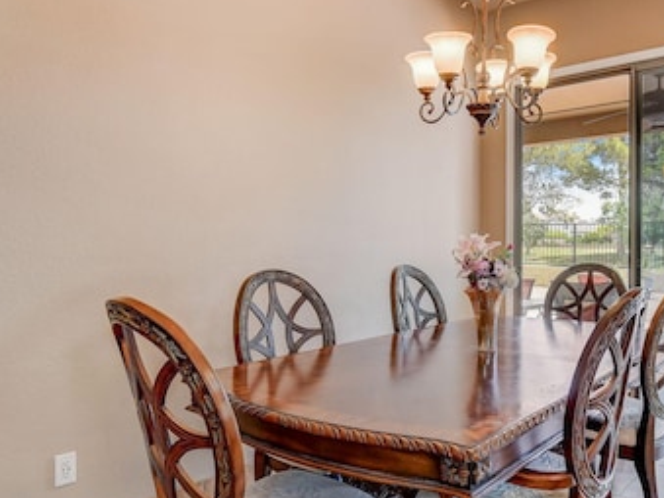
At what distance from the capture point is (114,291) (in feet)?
7.96

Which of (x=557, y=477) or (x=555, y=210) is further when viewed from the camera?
(x=555, y=210)

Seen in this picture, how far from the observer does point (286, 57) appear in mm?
3008

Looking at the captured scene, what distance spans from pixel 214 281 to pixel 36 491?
1.00 meters

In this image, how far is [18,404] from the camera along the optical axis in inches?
87.6

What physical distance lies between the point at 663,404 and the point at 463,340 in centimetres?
83

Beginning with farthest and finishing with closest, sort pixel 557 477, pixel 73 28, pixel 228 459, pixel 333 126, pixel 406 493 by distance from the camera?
pixel 333 126
pixel 73 28
pixel 406 493
pixel 557 477
pixel 228 459

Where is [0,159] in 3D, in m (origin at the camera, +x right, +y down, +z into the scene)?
(-1.09, -0.30, 2.19)

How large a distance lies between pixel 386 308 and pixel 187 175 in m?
1.47

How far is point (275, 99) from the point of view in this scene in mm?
2956

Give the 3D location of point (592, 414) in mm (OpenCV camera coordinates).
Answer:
(776, 495, 1579)

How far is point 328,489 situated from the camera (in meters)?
1.61

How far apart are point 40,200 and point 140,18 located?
84 cm

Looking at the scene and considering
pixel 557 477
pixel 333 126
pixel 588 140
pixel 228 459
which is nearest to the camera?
pixel 228 459

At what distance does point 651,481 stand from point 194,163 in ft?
7.39

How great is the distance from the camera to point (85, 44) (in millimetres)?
2360

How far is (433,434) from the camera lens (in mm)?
1257

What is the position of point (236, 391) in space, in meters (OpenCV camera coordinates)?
(-0.26, 0.41, 1.70)

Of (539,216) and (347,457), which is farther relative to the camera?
(539,216)

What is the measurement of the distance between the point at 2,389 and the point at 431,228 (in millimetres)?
2511

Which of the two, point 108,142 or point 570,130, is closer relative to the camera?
point 108,142

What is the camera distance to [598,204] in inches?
148

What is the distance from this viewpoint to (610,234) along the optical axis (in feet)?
12.2
